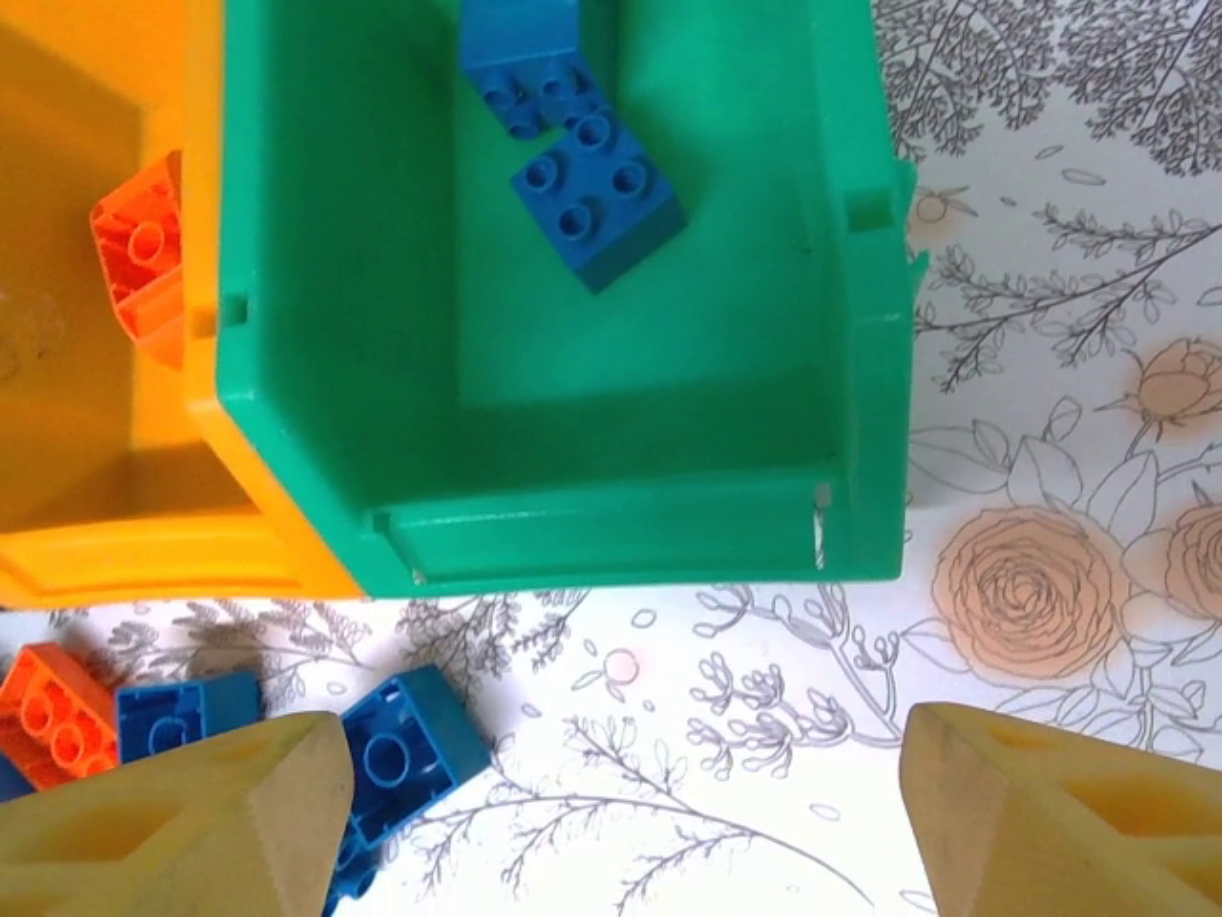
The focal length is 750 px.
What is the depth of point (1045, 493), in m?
0.167
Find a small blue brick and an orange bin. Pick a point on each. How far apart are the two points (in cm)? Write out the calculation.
Small blue brick: pixel (596, 195), depth: about 18.2 cm
Orange bin: pixel (146, 530), depth: about 18.4 cm
Gap in the image plane: about 13.9 cm
Depth gap = 18.4 - 18.2 = 0.2 cm
Distance = sqrt(gap in the image plane^2 + depth gap^2) = sqrt(13.9^2 + 0.2^2) = 13.9 cm
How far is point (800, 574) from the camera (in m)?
0.151
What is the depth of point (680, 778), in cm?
18.4
